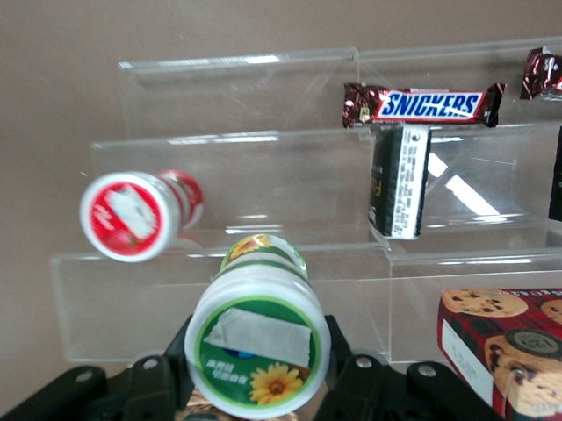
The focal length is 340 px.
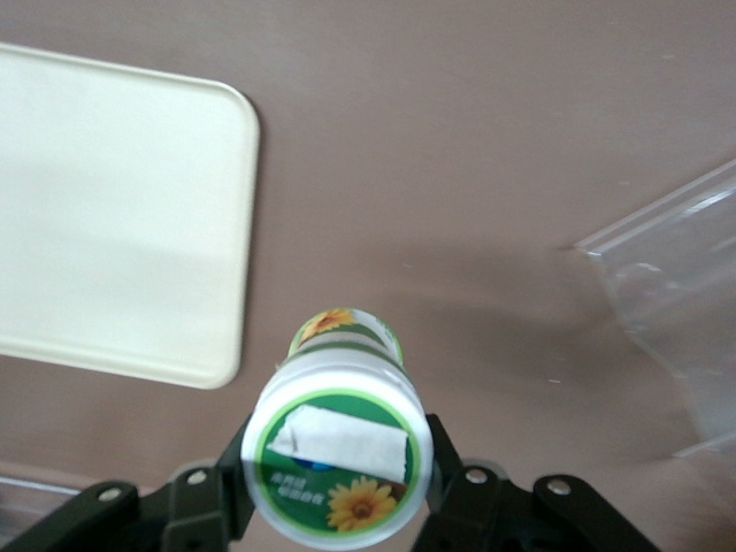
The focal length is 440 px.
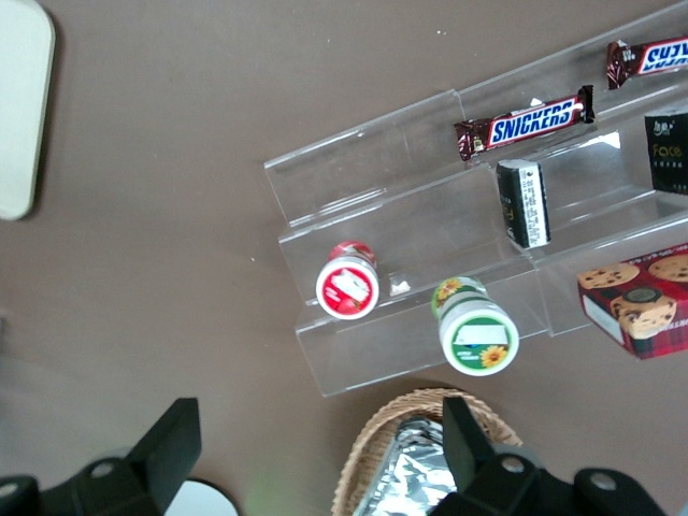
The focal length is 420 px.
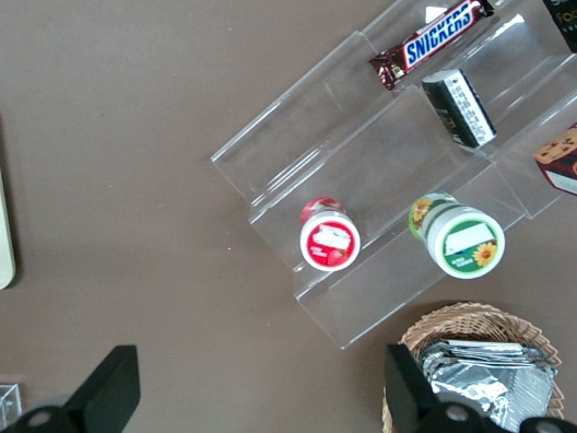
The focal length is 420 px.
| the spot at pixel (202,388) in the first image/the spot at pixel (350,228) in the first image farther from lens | The spot at pixel (350,228) in the first image. |
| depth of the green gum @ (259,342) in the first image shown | 12.2 centimetres. |
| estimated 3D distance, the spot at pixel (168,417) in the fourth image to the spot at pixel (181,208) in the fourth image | 32.7 centimetres. |
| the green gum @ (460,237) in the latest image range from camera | 32.0 centimetres. |
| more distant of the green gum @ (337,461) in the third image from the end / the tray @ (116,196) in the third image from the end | The tray. |
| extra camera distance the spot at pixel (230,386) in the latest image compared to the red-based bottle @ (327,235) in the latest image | 24.1 centimetres. |
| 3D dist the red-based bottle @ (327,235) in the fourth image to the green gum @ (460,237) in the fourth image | 11.6 centimetres. |
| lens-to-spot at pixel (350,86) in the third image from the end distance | 34.5 centimetres. |
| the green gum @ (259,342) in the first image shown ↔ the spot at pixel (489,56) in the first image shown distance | 36.7 centimetres. |
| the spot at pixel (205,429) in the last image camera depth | 64.6 centimetres. |
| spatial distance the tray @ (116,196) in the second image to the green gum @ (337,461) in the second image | 34.9 centimetres. |
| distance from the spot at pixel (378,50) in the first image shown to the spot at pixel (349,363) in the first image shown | 32.6 centimetres. |
